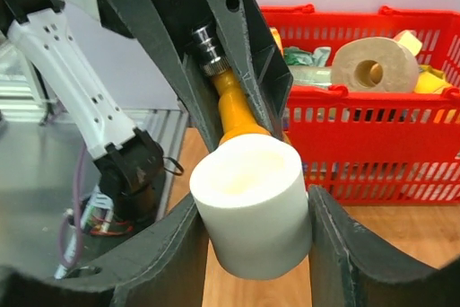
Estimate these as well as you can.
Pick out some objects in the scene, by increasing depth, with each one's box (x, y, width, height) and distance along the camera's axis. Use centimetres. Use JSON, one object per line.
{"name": "yellow object", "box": [212, 70, 58, 75], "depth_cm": 19.3}
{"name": "beige tape roll", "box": [331, 37, 89, 55], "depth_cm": 55.7}
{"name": "yellow object", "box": [414, 65, 38, 29], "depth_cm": 63.7}
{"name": "yellow object", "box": [394, 31, 29, 26], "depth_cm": 66.4}

